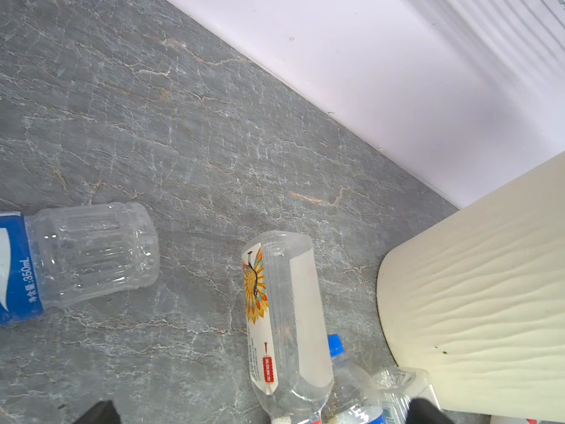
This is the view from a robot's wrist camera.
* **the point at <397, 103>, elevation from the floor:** 62 mm
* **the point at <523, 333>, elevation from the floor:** 143 mm
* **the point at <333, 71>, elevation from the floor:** 40 mm
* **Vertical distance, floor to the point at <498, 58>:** 182 mm
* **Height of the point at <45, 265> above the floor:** 56 mm
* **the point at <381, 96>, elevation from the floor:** 55 mm
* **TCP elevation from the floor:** 163 mm
